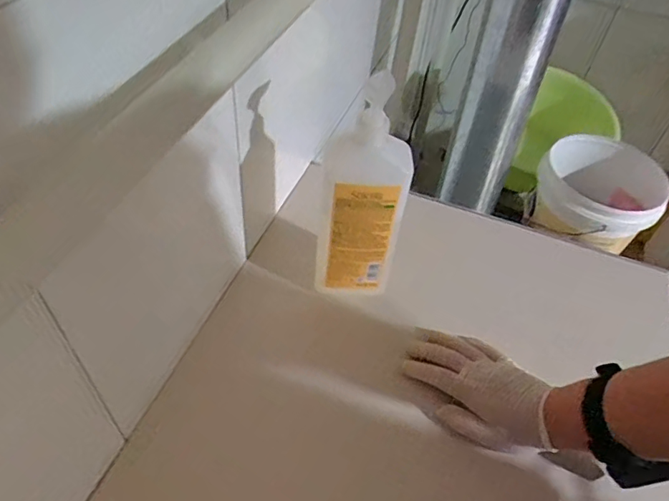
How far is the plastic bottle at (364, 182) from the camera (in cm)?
53.2
